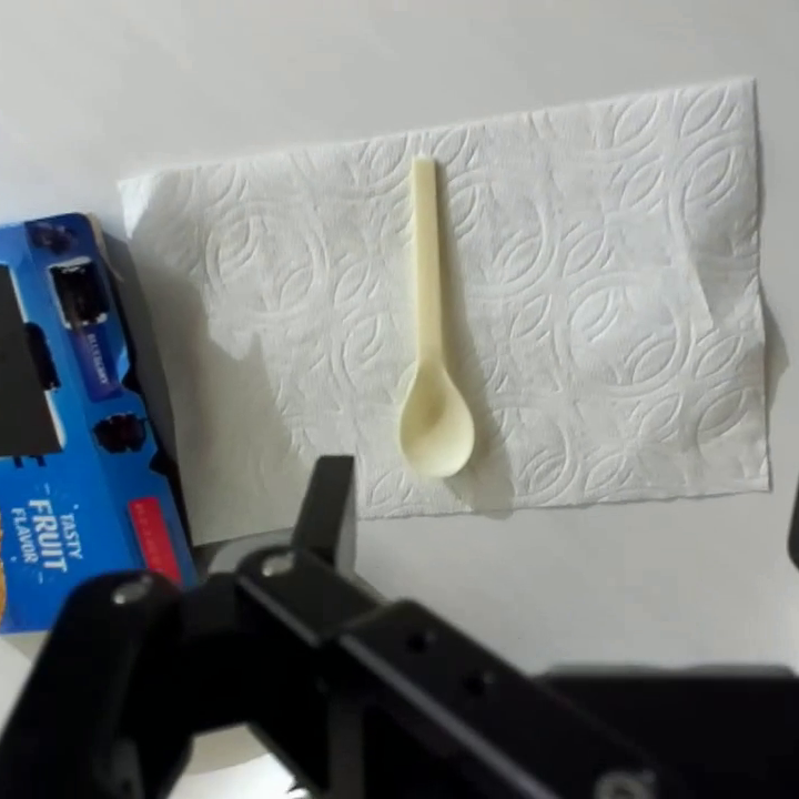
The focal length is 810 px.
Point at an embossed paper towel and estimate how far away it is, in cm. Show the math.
Position in the image: (596, 190)
Opposite edges: (160, 344), (758, 284)
Size in the image = sqrt((758 - 160)**2 + (344 - 284)**2) = 601 px
Actual size ~ 27.3 cm
Distance from the camera = focal length * actual size / size in the image = 810 * 27.3 / 601 = 36.8 cm
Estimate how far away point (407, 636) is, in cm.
9.2
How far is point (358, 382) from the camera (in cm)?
38.7
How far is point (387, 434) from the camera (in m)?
0.393
